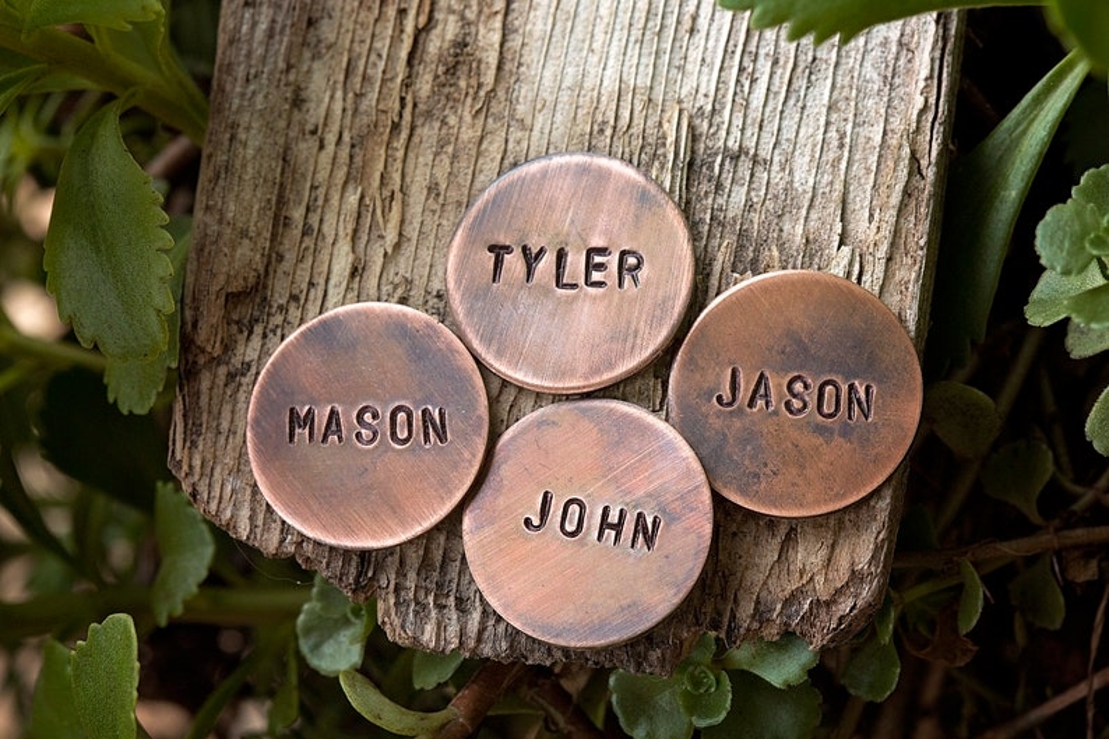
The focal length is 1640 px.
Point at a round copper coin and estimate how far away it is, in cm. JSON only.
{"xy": [798, 391], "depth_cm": 16.5}
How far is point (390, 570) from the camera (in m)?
0.172
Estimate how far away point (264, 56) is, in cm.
18.2
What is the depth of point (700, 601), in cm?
16.7
